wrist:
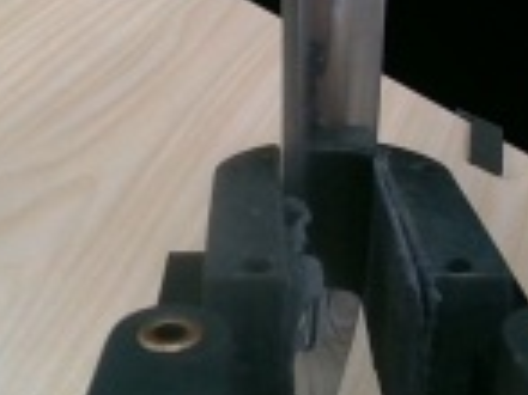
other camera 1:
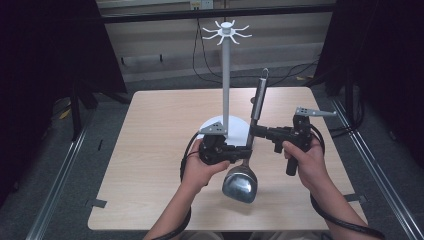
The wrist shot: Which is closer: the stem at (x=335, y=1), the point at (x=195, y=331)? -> the point at (x=195, y=331)
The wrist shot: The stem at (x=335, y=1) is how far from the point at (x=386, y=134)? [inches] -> 13.3 inches
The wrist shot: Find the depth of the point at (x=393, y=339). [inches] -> 3.5 inches
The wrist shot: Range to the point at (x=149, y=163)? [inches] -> 13.6 inches
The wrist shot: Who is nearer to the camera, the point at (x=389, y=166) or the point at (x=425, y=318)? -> the point at (x=425, y=318)
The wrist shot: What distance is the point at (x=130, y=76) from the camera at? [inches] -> 15.0 inches
